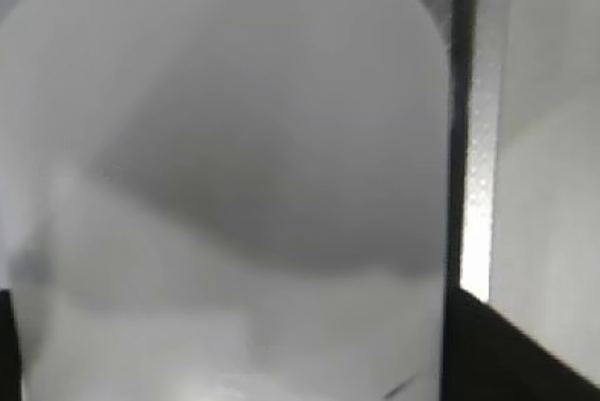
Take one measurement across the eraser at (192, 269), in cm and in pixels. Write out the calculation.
Actual size ≈ 6.2 cm
Endpoints: (12, 269), (442, 269)
Size in the image = 442 − 12 = 430 px
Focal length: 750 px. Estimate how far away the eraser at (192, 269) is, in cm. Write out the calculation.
Depth = focal length × actual size ÷ size in the image = 750 × 6.2 ÷ 430 = 10.8 cm
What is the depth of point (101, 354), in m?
0.11
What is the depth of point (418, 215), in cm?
10.4
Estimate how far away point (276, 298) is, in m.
0.11
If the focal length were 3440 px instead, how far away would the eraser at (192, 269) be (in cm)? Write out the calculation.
Depth = focal length × actual size ÷ size in the image = 3440 × 6.2 ÷ 430 = 49.6 cm
